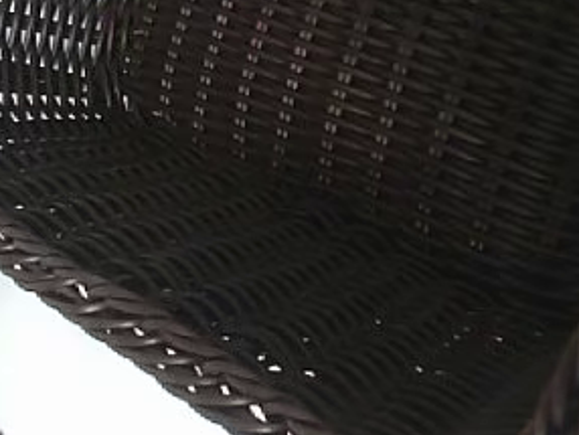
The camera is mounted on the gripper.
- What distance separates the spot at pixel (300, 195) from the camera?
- 34.7 cm
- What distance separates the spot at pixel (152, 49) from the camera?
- 38.9 cm
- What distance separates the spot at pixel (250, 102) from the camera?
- 36.4 cm
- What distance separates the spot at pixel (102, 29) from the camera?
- 39.0 cm
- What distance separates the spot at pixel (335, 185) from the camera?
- 34.2 cm
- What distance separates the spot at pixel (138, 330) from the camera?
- 25.0 cm
